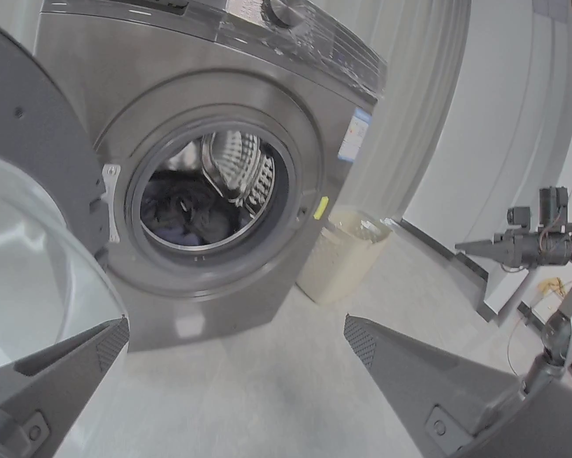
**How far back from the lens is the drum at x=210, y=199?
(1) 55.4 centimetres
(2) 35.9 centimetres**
(1) 55.4 centimetres

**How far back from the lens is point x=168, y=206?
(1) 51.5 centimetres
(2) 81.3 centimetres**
(1) 51.5 centimetres

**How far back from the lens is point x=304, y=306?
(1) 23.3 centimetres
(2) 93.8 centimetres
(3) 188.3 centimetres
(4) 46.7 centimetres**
(2) 93.8 centimetres

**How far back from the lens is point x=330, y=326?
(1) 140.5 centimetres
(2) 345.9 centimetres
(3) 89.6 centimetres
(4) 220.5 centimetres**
(3) 89.6 centimetres

